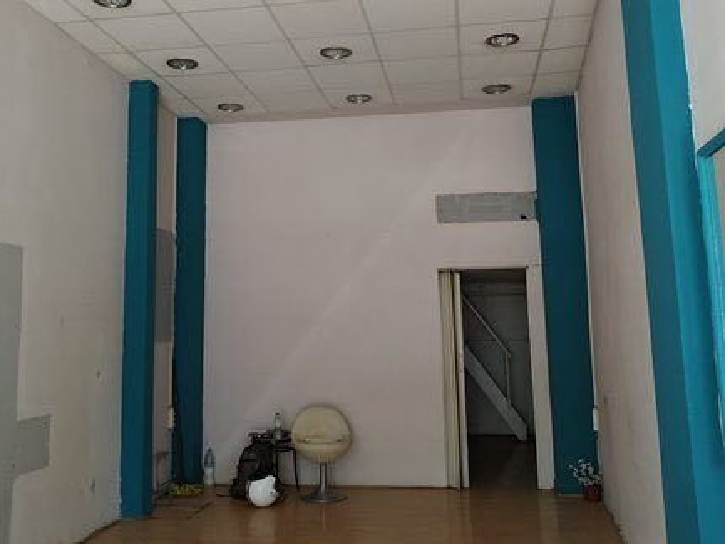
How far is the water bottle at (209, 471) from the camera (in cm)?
671.1
